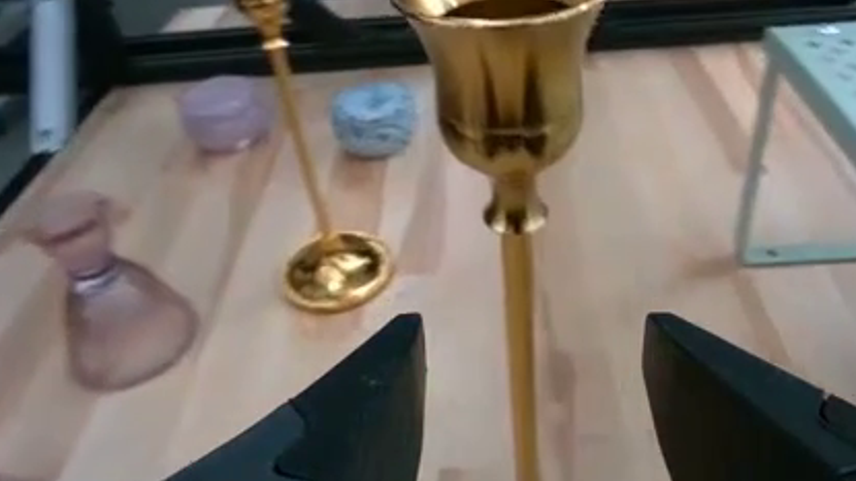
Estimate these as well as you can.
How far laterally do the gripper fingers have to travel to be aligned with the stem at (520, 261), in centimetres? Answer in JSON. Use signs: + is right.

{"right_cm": -0.4}

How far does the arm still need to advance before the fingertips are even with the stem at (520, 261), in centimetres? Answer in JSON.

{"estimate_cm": 2.0}

